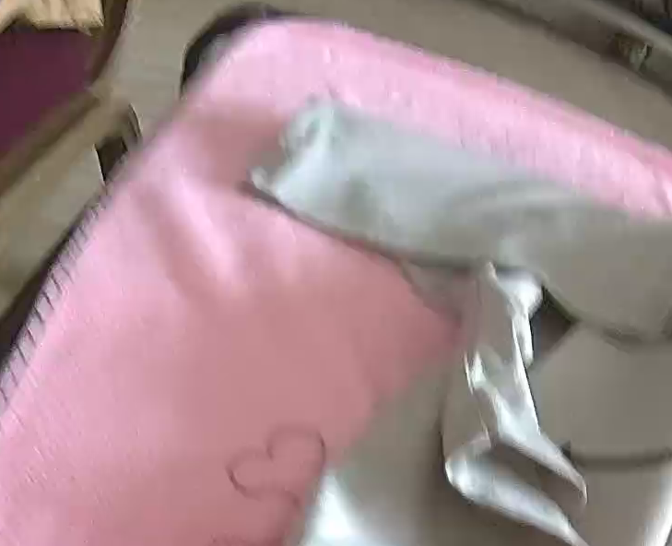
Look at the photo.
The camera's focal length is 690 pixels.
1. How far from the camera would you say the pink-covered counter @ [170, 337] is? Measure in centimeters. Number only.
25.3
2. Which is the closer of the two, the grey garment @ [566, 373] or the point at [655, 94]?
grey garment @ [566, 373]
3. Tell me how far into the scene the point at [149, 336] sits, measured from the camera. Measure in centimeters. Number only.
25.1
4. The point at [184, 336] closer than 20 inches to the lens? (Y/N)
Y.
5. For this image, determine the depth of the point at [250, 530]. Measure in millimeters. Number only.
201
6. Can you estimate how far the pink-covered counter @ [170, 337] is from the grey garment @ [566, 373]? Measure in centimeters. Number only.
16.2
